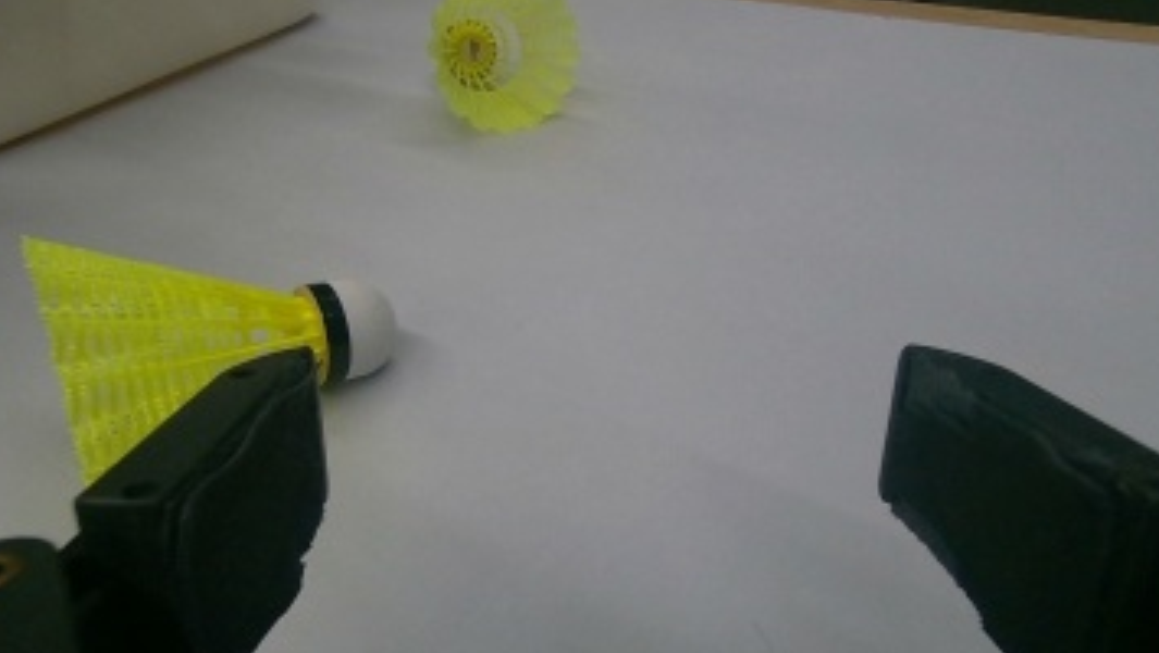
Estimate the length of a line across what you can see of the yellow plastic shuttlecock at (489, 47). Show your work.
Physical span: about 6.3 cm
Opposite edges: (429, 47), (576, 47)
Apparent span = 576 - 429 = 147 px
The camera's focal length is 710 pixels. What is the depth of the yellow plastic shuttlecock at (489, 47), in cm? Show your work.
Distance from the camera = focal length * physical span / apparent span = 710 * 6.3 / 147 = 30.4 cm
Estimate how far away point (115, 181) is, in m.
0.290
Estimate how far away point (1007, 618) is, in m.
0.075
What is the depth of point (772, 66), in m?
0.344
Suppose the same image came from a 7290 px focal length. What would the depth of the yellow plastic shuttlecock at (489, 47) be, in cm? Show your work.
Distance from the camera = focal length * physical span / apparent span = 7290 * 6.3 / 147 = 312.4 cm
